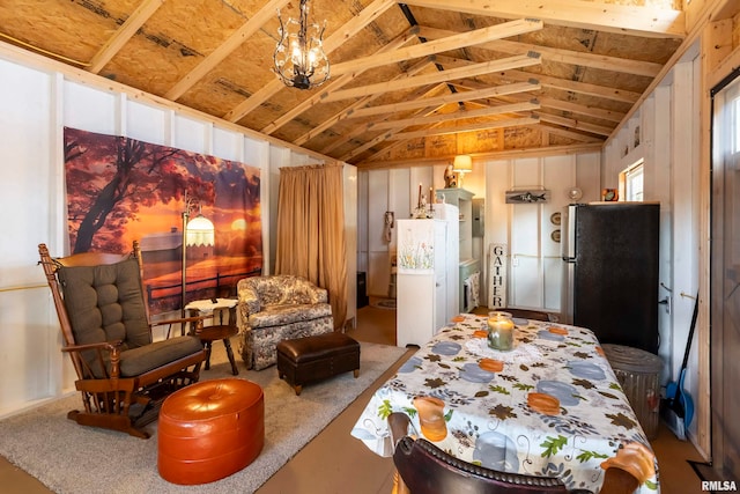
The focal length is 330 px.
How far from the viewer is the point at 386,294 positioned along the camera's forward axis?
7.21m

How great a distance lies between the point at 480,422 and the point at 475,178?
6.01 meters

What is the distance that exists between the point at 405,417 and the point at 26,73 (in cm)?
384

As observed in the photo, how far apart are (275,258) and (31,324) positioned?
2754 millimetres

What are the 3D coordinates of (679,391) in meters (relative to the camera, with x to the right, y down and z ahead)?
(2.19, 1.02, 2.34)

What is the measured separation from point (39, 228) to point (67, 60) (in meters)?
1.48

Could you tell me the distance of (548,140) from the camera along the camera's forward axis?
5.91 meters

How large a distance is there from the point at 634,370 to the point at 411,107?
13.5ft

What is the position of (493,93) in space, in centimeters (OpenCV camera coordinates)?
(167, -208, 449)

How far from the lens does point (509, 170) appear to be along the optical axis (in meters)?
6.24

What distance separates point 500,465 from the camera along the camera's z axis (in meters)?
1.02

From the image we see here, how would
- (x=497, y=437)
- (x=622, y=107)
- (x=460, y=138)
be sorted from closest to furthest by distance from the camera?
(x=497, y=437)
(x=622, y=107)
(x=460, y=138)

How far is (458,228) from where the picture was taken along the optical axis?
5.02 metres

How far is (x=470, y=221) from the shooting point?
19.8 feet

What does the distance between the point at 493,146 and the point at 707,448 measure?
211 inches

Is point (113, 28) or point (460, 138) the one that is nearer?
point (113, 28)

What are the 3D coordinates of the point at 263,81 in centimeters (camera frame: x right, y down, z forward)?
(-128, -198, 396)

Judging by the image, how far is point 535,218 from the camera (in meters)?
6.06

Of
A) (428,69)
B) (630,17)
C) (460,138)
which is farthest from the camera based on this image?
(460,138)

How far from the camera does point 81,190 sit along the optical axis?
9.60 ft

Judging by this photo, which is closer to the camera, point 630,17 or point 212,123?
point 630,17

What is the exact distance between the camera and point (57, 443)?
7.28 ft

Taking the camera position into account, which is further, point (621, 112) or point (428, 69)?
point (428, 69)
